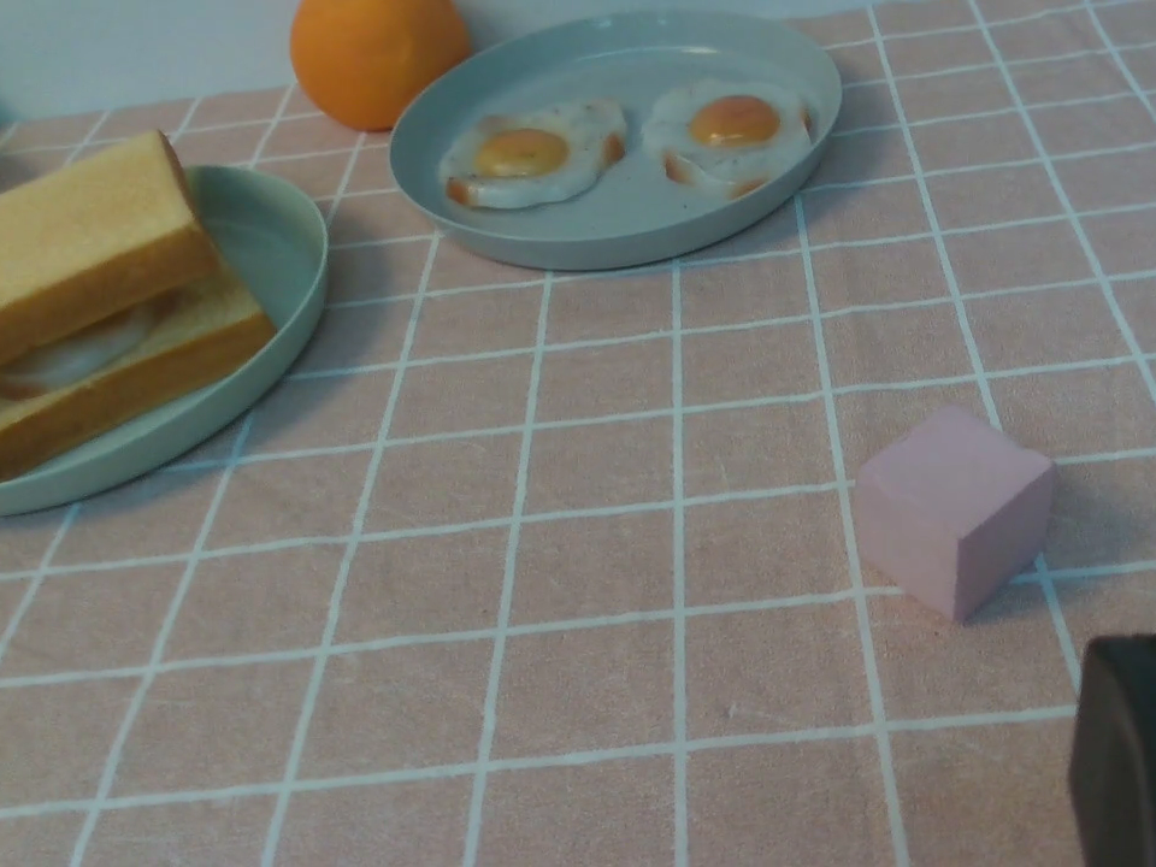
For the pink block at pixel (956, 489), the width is 51 millimeters.
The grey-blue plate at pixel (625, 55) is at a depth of 528 millimeters.
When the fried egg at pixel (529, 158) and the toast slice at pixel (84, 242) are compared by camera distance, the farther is the fried egg.
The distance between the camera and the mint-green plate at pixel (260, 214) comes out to 453 millimeters.
